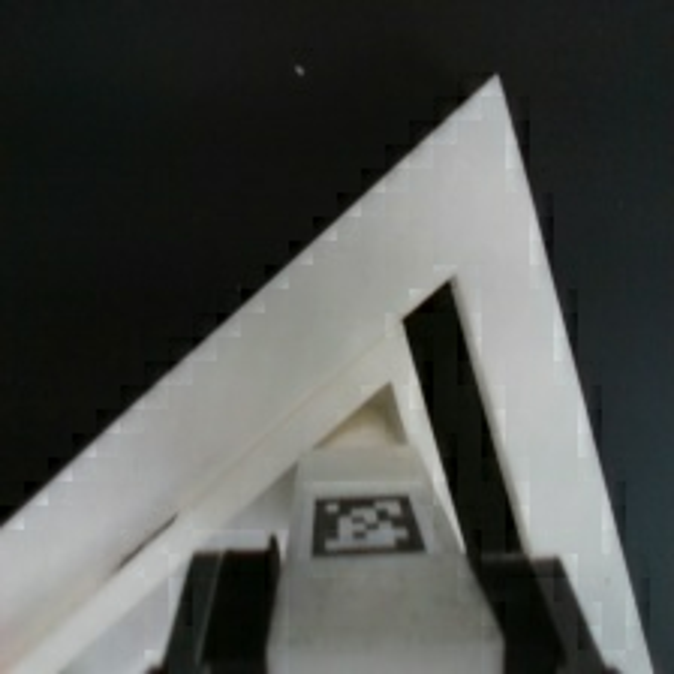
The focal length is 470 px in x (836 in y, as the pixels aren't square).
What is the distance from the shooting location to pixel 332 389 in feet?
0.400

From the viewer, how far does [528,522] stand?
0.393ft

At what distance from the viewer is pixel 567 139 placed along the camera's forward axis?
139mm

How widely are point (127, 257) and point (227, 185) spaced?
0.118 feet

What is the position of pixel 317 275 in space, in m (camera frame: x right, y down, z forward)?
(-0.006, -0.008, 0.119)

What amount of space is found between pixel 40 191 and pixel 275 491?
95 mm

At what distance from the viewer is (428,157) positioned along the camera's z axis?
0.115m

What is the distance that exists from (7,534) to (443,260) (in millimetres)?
129

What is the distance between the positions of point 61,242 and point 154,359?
0.122 ft

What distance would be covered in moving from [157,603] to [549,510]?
12.4cm

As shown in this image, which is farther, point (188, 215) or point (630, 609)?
point (188, 215)

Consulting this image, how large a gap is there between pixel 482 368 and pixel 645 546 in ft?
0.240

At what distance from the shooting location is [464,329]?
4.64 inches

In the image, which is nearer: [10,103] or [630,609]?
[630,609]

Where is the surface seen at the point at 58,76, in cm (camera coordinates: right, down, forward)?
(-9.0, -4.6, 15.2)

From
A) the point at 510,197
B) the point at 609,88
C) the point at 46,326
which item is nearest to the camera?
the point at 510,197

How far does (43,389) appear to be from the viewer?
0.162 meters

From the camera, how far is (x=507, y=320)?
0.379 feet

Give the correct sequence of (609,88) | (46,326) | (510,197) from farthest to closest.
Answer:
(46,326) > (609,88) > (510,197)

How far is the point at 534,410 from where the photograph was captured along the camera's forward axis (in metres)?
0.117

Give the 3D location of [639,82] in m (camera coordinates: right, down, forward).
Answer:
(0.085, -0.040, 0.136)

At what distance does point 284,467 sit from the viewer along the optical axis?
0.410ft

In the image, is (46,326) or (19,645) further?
(46,326)
